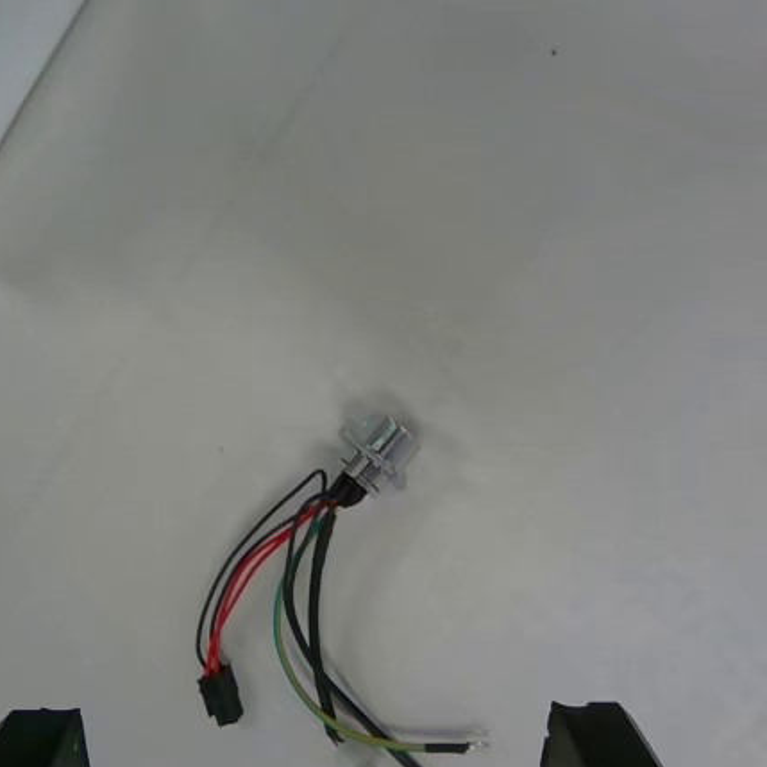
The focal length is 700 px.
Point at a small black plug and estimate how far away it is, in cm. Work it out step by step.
Pixel: (220, 694)
Edges: (214, 674), (231, 723)
Size in pixels = √((231 − 214)² + (723 − 674)²) = 52 px
True size ≈ 2.4 cm
Distance from the camera = focal length × true size / size in pixels = 700 × 2.4 / 52 = 32.3 cm
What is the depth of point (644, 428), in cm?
28.1
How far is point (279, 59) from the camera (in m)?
0.326
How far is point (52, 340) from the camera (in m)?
0.358
